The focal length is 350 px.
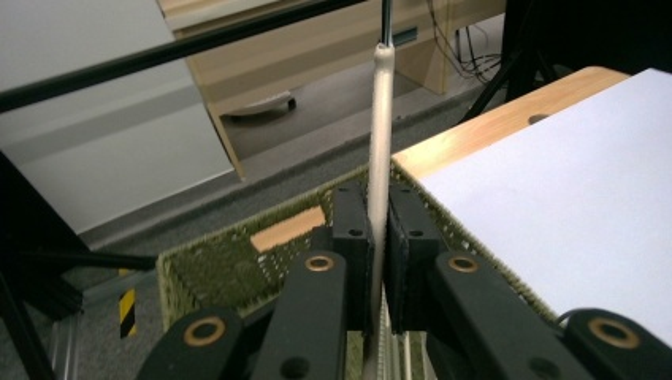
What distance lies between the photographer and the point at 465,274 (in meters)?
0.065

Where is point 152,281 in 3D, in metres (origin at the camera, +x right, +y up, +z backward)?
(-0.667, -0.330, -1.242)

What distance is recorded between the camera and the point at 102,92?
1137mm

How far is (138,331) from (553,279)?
3.921ft

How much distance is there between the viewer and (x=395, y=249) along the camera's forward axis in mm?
82

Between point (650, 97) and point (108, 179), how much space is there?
1587 mm

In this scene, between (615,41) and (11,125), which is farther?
(615,41)

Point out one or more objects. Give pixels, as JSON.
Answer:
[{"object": "cream hanger", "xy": [381, 135]}]

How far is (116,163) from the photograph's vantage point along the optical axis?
1.284 metres

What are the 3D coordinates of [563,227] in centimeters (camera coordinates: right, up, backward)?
(28.0, -4.6, -42.2)

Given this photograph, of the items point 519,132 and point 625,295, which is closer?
point 625,295

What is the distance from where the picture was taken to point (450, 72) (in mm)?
1835

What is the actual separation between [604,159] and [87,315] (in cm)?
149.2

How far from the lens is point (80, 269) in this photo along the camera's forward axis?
1.326 meters

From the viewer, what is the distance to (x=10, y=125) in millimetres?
1071

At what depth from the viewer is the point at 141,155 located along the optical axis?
1.312 meters

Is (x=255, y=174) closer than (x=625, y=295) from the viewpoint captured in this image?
No

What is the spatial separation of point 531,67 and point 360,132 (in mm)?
827
